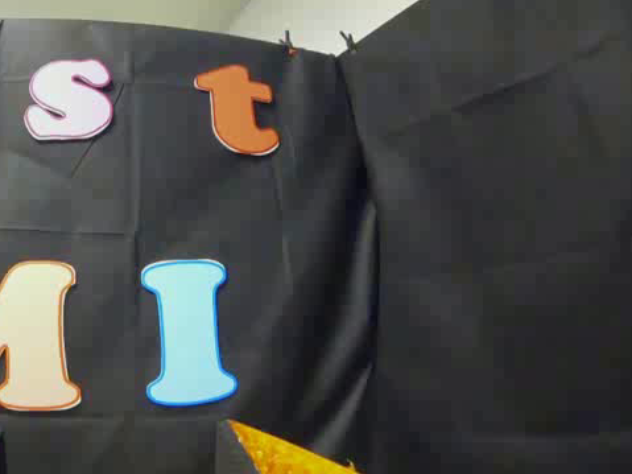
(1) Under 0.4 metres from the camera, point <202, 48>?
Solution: no
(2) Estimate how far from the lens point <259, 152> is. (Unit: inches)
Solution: 37.1 inches
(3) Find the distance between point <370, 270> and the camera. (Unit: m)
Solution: 1.010 metres
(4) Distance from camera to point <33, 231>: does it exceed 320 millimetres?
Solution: yes
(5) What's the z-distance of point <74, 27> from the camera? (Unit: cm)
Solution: 74.6 centimetres
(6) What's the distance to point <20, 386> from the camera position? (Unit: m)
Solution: 0.503 metres
